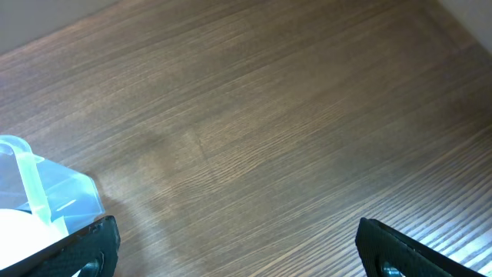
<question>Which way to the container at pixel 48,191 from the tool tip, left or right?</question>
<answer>The container at pixel 48,191? left.</answer>
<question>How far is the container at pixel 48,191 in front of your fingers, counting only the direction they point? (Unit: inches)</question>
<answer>Around 5 in to go.</answer>
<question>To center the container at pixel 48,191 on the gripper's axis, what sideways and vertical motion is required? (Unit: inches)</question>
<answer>It's 8 in to the left and 3 in down in the gripper's frame.</answer>
